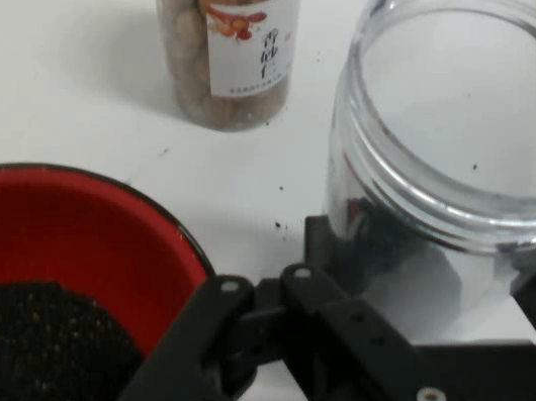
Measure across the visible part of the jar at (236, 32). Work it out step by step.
Real span ≈ 6.0 cm
Edges: (162, 32), (295, 32)
Apparent span = 295 - 162 = 133 px
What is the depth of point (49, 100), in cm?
31.5
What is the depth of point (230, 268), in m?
0.28
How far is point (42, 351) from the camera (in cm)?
24.0
